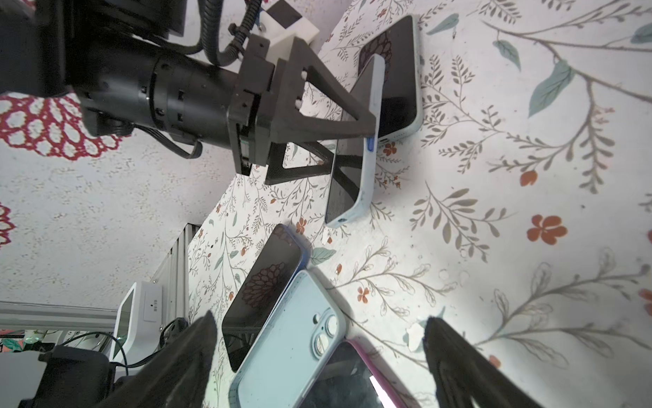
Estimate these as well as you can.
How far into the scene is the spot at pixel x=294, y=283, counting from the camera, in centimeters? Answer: 24.0 centimeters
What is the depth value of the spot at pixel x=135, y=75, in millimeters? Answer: 142 millimeters
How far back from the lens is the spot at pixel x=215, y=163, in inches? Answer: 19.5 inches
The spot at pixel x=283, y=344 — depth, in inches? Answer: 8.9 inches
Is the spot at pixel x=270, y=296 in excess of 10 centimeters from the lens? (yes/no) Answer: Yes
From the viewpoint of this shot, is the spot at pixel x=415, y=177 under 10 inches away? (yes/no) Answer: Yes
